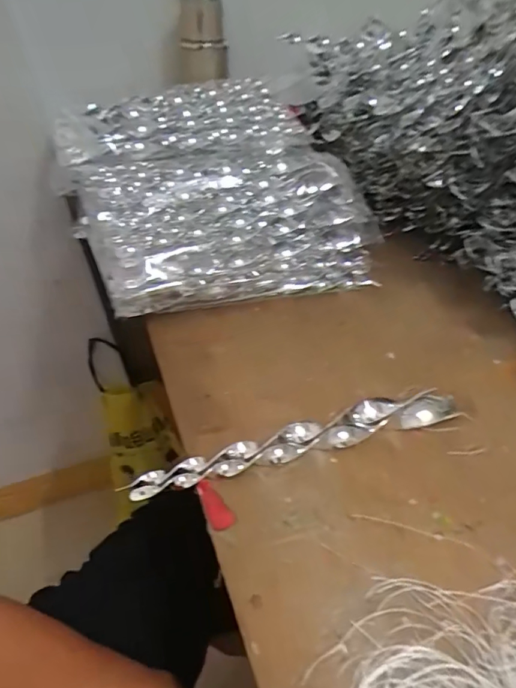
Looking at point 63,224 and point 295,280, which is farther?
point 63,224

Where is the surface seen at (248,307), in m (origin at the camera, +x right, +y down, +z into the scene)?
(-0.011, -0.042, 0.539)

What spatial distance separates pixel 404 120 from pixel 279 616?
0.487 meters

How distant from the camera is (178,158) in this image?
54.1 cm

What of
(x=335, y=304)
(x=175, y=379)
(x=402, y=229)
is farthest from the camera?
(x=402, y=229)

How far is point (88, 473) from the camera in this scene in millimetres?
1026

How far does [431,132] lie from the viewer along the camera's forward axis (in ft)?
1.698

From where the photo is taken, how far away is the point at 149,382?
0.926 m

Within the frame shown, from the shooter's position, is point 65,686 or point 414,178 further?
point 414,178

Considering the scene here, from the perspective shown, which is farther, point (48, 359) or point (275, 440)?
point (48, 359)

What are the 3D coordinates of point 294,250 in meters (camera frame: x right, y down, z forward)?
(0.040, -0.103, 0.515)

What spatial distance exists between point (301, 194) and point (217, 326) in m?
0.176

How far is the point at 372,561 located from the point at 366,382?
6.69 inches

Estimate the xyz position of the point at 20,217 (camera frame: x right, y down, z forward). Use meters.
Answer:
(-0.330, -0.175, 0.651)

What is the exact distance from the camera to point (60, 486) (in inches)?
41.28

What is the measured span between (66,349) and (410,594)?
0.740 metres

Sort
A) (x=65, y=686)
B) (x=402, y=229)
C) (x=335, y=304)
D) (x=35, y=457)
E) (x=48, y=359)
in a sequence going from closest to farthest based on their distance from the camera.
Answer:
(x=65, y=686)
(x=335, y=304)
(x=402, y=229)
(x=48, y=359)
(x=35, y=457)

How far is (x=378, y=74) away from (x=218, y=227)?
0.251 m

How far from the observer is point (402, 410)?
16.30 inches

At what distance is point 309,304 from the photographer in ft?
1.769

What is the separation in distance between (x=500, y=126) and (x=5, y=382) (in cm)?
89.9

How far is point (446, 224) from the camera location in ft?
1.922

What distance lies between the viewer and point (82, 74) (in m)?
0.686
